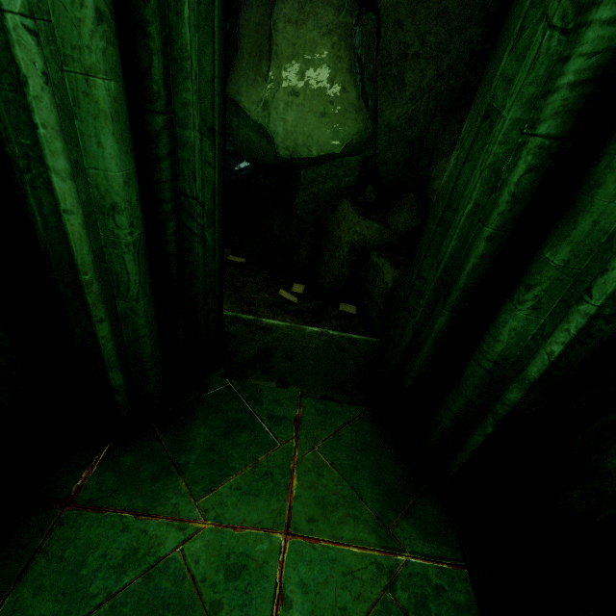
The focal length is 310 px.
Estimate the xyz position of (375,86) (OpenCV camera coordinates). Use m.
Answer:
(1.59, -5.19, 7.20)

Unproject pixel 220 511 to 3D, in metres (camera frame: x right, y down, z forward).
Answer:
(-0.44, 1.02, 1.55)

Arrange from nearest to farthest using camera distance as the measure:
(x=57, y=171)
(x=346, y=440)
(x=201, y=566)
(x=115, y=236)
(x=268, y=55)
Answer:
(x=57, y=171) < (x=115, y=236) < (x=201, y=566) < (x=346, y=440) < (x=268, y=55)

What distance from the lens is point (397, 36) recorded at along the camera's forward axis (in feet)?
22.6

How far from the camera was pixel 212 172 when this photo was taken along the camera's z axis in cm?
154

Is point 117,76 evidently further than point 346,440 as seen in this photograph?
No

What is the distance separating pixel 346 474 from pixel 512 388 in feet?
3.40

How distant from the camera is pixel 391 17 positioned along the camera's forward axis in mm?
6730

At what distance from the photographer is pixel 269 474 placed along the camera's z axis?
1734 mm

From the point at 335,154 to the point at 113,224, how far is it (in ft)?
25.2

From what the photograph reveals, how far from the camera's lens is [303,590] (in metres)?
1.36

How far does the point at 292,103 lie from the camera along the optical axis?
280 inches

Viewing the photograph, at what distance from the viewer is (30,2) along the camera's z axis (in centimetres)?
76

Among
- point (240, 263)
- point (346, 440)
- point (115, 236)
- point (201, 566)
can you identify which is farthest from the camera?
point (240, 263)

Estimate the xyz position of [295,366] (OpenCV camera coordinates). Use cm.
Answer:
(-10, 46, 245)

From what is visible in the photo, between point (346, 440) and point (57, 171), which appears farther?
point (346, 440)

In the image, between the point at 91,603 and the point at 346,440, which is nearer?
the point at 91,603

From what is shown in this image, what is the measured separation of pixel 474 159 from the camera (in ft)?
4.64

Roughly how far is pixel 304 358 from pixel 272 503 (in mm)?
1117

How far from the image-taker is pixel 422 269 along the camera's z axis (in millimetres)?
1751

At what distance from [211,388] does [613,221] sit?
2196mm

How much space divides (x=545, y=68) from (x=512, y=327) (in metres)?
1.00

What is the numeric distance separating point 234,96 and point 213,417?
8053 mm
